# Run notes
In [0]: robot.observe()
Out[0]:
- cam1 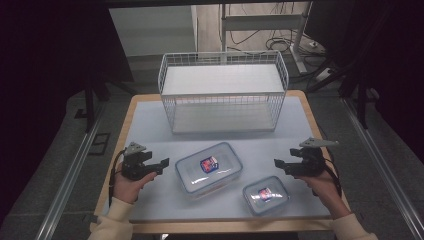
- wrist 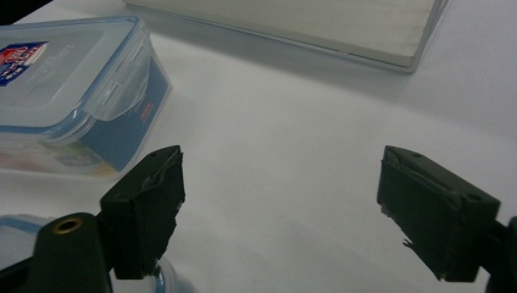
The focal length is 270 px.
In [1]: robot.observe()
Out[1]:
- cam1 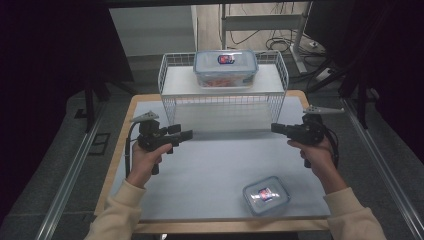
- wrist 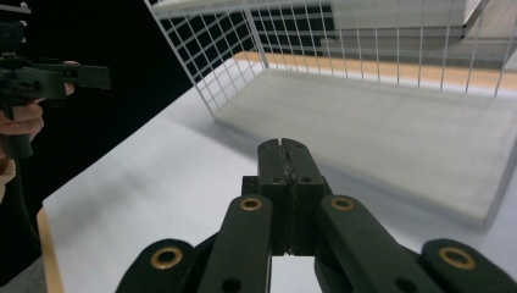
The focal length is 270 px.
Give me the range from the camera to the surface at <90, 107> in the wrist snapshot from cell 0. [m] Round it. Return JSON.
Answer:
{"value_m": 0.16}
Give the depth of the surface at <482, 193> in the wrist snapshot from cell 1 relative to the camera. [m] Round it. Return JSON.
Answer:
{"value_m": 0.22}
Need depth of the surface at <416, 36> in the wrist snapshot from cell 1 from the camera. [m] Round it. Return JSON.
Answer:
{"value_m": 1.54}
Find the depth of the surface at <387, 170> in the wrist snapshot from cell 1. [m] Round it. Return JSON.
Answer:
{"value_m": 0.27}
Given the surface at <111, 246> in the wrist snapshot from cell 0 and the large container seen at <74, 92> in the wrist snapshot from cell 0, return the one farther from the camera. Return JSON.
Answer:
{"value": "large container seen at <74, 92> in the wrist snapshot from cell 0"}
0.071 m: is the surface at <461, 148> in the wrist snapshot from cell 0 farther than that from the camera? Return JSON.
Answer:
{"value": true}
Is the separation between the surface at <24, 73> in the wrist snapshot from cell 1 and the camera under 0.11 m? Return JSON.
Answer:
{"value": false}
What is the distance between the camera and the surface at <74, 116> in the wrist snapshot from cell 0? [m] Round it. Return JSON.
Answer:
{"value_m": 0.15}
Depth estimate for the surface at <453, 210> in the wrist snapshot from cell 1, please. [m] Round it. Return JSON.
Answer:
{"value_m": 0.22}
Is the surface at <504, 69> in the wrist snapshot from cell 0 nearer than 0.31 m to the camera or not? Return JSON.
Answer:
{"value": true}
